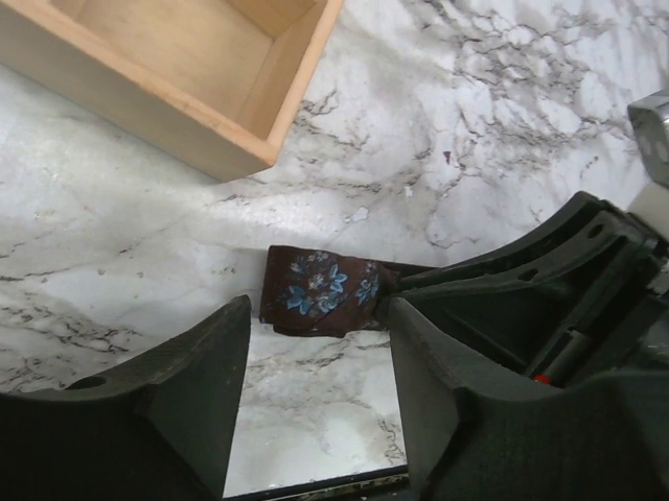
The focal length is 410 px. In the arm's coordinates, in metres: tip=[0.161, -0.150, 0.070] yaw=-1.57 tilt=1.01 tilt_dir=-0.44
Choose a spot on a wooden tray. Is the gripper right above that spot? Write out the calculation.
Wooden tray: at (205, 78)
Spot straight below the gripper: (283, 300)
Error right in the picture ≈ -0.024 m
Error up in the picture ≈ 0.099 m
Picture right, in the arm's axes = (cos(yaw), sin(yaw)) = (cos(-1.57), sin(-1.57)) = (0.001, -1.000)
Picture up, in the arm's axes = (-sin(yaw), cos(yaw)) = (1.000, 0.001)
Move = error right × picture right + error up × picture up = -0.024 × (0.001, -1.000) + 0.099 × (1.000, 0.001) = (0.099, 0.024) m
Target = tip + move = (0.161, -0.150) + (0.099, 0.024) = (0.260, -0.126) m
Length of the move = √(0.099² + 0.024²) = 0.102 m
Lined up (within 0.02 m)? 0.102 ≥ 0.02, so no
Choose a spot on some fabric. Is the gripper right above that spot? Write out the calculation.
Fabric: at (319, 292)
Spot straight below the gripper: (283, 300)
Error right in the picture ≈ 0.015 m
Error up in the picture ≈ 0.003 m
Picture right, in the arm's axes = (cos(yaw), sin(yaw)) = (cos(-1.57), sin(-1.57)) = (0.001, -1.000)
Picture up, in the arm's axes = (-sin(yaw), cos(yaw)) = (1.000, 0.001)
Move = error right × picture right + error up × picture up = 0.015 × (0.001, -1.000) + 0.003 × (1.000, 0.001) = (0.003, -0.015) m
Target = tip + move = (0.161, -0.150) + (0.003, -0.015) = (0.164, -0.165) m
Length of the move = √(0.003² + (-0.015)²) = 0.015 m
Lined up (within 0.02 m)? 0.015 < 0.02, so yes
